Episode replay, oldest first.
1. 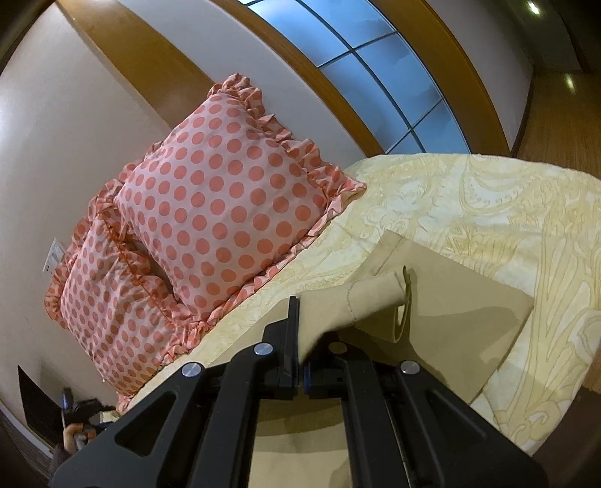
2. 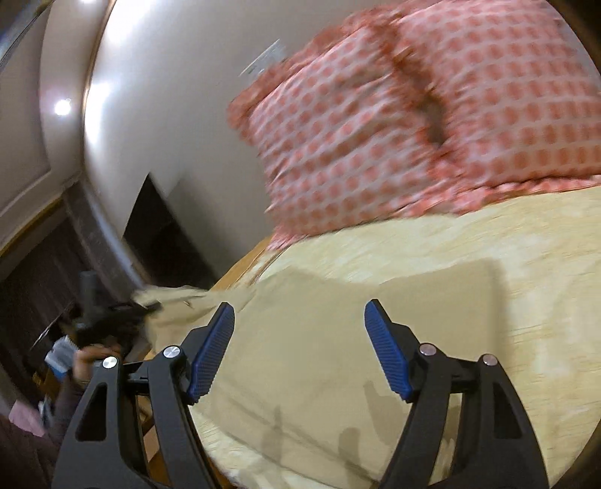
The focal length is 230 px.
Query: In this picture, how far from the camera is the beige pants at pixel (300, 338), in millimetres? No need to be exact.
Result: About 244 millimeters.
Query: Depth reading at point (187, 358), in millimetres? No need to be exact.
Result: 71 millimeters.
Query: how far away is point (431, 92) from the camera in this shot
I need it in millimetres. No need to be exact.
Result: Depth: 305 millimeters.
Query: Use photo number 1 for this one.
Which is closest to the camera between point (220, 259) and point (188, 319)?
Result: Going with point (220, 259).
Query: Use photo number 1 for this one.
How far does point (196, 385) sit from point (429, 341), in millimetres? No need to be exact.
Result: Looks like 133 millimeters.
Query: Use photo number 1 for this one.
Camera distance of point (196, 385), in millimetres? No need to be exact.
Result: Estimated at 58 millimeters.
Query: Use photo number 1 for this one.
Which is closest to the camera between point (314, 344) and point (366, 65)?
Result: Point (314, 344), it seems.
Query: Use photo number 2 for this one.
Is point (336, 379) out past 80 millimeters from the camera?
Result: Yes.
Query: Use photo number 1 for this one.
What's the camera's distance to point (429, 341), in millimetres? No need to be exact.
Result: It's 122 millimeters away.
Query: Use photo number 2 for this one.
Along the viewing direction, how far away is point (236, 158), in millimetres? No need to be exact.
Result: Maybe 750 millimeters.
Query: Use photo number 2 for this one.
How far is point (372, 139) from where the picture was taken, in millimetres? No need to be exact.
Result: 389 millimeters from the camera.
